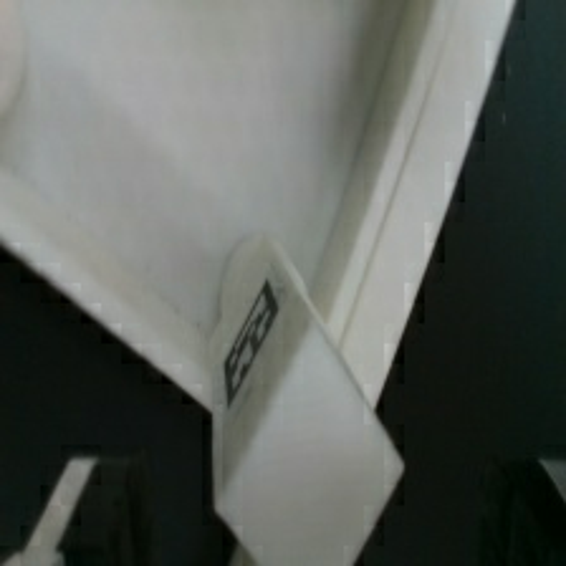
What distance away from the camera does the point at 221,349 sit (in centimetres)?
13.0

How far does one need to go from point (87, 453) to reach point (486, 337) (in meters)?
0.187

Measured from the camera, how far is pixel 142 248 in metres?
0.160

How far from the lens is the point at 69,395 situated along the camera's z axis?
16.4cm

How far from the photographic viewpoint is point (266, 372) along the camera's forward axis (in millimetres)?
92

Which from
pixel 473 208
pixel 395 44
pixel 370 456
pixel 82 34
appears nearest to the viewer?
pixel 370 456

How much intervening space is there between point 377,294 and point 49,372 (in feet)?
0.432

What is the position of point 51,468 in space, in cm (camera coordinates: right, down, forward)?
(-9.8, 4.5, 16.7)

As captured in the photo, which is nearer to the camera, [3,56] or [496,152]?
[3,56]

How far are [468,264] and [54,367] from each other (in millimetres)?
184

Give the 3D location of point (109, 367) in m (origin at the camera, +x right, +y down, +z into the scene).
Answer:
(-0.073, 0.021, 0.165)

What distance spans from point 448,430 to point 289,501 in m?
0.142

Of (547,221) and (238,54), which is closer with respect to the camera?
(238,54)

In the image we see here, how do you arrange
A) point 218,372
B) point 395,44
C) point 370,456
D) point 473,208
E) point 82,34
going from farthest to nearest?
point 473,208
point 395,44
point 82,34
point 218,372
point 370,456

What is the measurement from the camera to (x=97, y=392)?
6.52 inches

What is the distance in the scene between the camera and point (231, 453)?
8.9cm

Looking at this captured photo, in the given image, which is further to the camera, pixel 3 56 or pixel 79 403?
pixel 79 403

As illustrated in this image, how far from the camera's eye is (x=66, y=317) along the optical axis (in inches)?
6.27

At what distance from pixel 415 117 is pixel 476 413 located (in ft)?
0.343

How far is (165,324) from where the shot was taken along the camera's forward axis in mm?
150

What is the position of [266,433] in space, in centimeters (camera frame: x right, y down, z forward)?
(-0.4, 1.8, 8.4)

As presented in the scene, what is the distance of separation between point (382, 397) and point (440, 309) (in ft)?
0.120

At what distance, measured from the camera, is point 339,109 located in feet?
0.550
